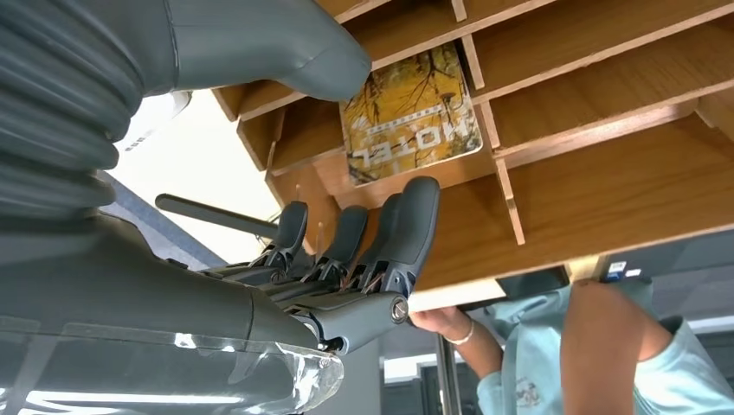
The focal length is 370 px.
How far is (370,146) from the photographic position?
0.155 meters

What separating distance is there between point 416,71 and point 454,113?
0.087ft

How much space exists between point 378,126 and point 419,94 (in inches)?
0.82

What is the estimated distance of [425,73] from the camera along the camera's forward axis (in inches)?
6.01

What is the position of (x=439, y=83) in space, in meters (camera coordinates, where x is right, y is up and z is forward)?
(0.030, 0.052, 0.149)

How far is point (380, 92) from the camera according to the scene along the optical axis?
0.159 meters

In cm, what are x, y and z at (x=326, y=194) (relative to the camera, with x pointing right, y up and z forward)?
(-2.4, 1.1, 23.0)

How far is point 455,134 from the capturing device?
0.142 m

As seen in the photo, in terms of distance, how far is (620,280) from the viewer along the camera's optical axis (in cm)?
48.9

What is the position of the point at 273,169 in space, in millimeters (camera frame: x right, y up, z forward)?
(-44, 21, 178)

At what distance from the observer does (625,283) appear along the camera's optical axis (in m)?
0.494

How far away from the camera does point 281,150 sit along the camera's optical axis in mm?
184

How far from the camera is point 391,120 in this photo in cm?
15.4

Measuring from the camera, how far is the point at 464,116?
0.468 ft
